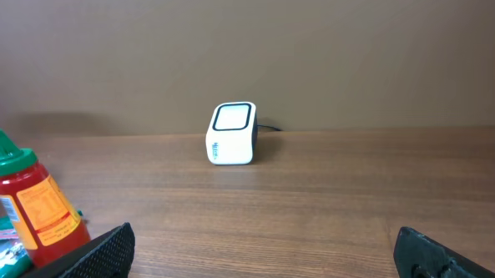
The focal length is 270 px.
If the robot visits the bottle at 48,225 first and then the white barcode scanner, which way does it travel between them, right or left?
right
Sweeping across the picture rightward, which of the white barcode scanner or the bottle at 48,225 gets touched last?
the white barcode scanner
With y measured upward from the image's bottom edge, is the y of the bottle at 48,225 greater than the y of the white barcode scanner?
no
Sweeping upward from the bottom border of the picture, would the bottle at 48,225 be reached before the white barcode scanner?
yes
